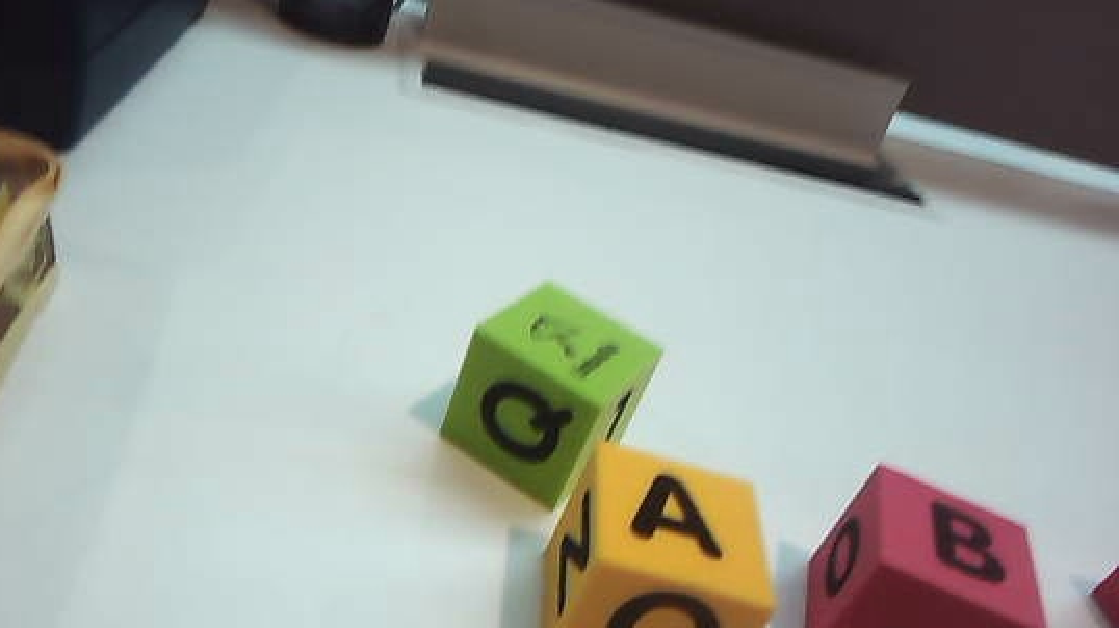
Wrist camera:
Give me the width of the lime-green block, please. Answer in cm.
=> I'd say 6.4 cm.
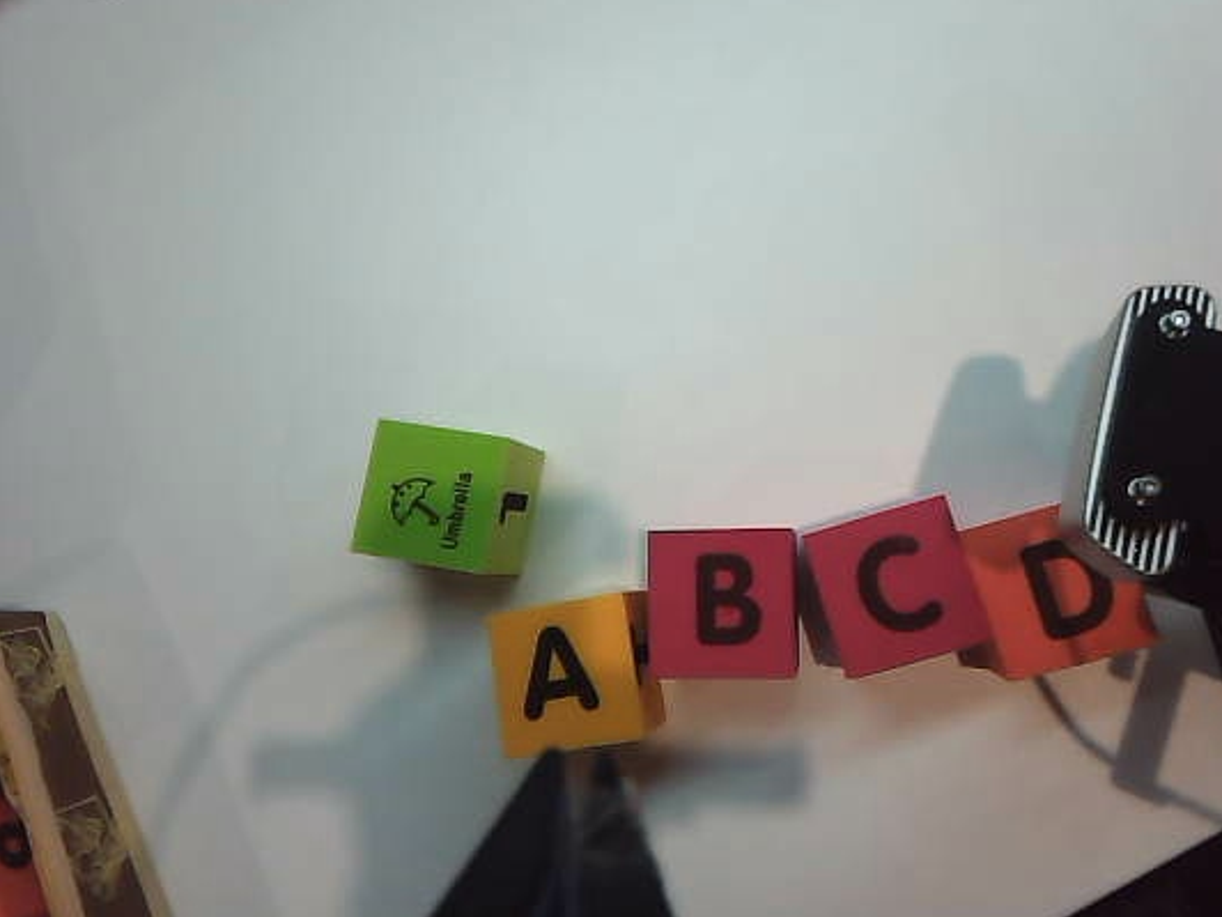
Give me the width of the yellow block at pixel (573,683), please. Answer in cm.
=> I'd say 5.0 cm.
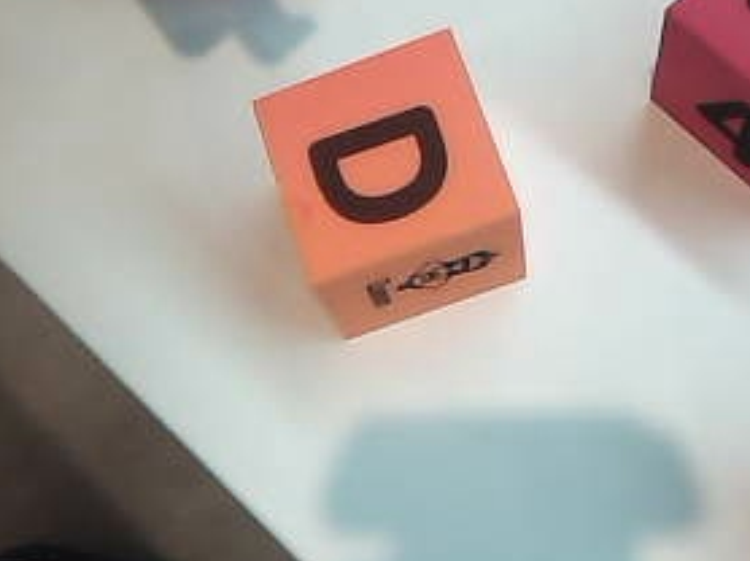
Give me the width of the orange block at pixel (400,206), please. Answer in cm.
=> I'd say 4.9 cm.
